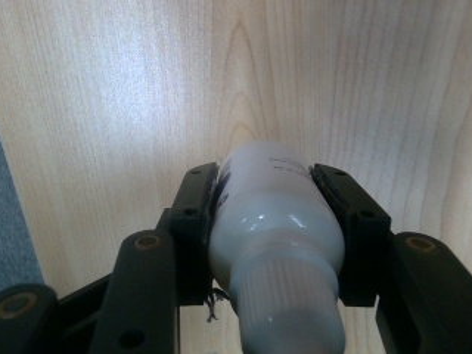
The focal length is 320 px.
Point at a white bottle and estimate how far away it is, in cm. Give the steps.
Pixel: (278, 239)
Opposite edges: (209, 249), (342, 247)
Size in the image = √((342 − 209)² + (249 − 247)²) = 133 px
Actual size ≈ 3.1 cm
Distance = focal length × actual size ÷ size in the image = 320 × 3.1 ÷ 133 = 7.5 cm
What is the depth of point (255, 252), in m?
0.067
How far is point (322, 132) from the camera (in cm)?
16.4
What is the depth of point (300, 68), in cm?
15.3
